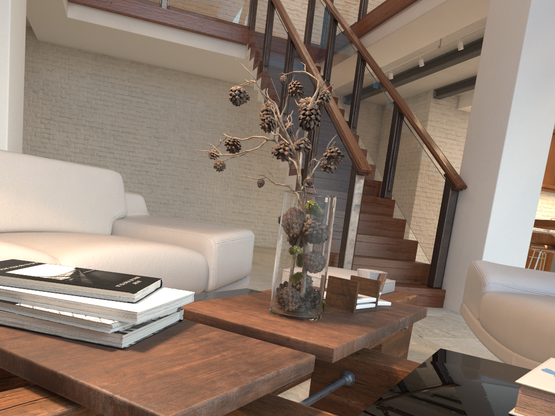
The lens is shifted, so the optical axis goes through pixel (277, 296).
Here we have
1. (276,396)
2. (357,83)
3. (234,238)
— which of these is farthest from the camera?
(357,83)

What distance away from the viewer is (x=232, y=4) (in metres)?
6.85

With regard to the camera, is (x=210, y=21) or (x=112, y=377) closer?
(x=112, y=377)

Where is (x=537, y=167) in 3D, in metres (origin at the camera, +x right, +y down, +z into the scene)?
(2.03, -1.01, 3.69)

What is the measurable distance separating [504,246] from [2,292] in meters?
3.75

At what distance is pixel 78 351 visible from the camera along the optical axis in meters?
0.67

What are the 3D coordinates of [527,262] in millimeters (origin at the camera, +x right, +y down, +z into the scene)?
(4567, -605, 8646)

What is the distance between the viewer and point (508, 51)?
3562 mm

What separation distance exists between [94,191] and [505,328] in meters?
2.06

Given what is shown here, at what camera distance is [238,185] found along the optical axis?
8818 millimetres

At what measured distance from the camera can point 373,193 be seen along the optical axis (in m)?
5.05

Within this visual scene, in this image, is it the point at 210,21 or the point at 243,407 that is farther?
the point at 210,21

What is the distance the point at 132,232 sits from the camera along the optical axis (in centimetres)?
250

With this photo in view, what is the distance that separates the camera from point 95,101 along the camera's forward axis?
7.79m

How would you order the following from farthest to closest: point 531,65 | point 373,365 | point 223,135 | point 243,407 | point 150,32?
point 223,135, point 150,32, point 531,65, point 373,365, point 243,407

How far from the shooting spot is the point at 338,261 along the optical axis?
3831 mm

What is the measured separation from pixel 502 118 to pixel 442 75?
170 inches

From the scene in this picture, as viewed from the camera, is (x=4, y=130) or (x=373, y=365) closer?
(x=373, y=365)

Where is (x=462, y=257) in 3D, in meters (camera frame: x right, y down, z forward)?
(1.52, -0.32, 3.90)

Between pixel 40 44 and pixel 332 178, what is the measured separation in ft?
19.9

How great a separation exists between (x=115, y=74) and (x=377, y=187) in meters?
5.28

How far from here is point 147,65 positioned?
793 centimetres

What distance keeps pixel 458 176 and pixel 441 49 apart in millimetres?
3312
